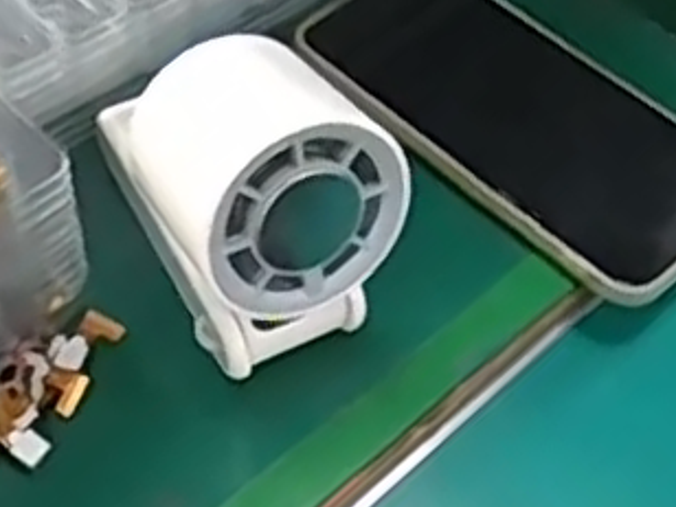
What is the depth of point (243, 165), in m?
0.332
